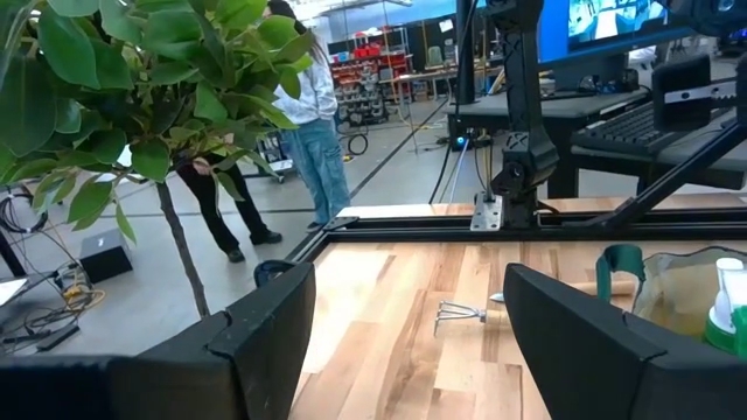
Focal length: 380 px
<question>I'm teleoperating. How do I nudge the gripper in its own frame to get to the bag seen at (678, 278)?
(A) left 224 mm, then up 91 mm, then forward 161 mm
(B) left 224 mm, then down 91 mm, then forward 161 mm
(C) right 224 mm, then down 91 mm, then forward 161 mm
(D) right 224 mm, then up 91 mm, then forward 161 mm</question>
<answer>(C) right 224 mm, then down 91 mm, then forward 161 mm</answer>
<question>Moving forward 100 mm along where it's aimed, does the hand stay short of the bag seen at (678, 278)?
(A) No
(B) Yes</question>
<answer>(B) Yes</answer>
